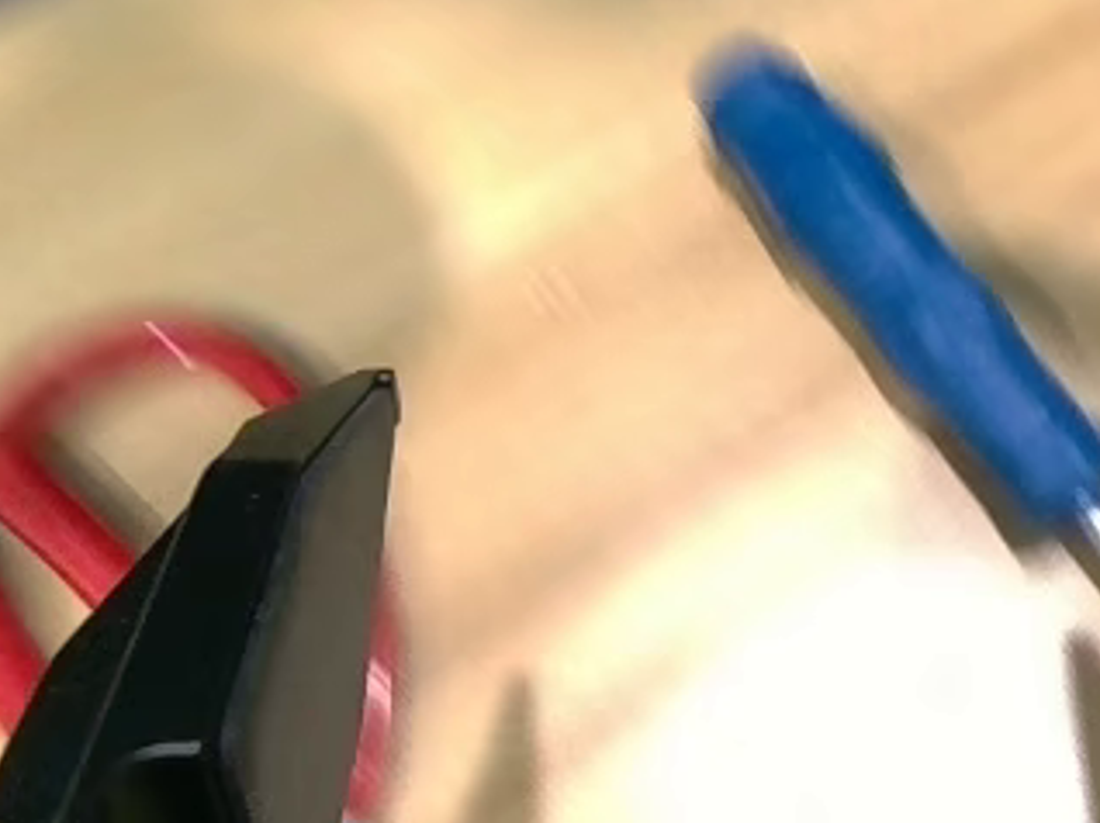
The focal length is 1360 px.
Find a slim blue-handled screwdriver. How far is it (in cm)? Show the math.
Pixel: (825, 185)
Edge pixels: (930, 410), (1021, 336)
Apparent span = √((1021 - 930)² + (410 - 336)²) = 117 px
Real span ≈ 1.6 cm
Distance = focal length · real span / apparent span = 1360 · 1.6 / 117 = 18.6 cm
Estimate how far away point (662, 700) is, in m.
0.184
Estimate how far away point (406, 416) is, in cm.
20.3
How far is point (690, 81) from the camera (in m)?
0.223
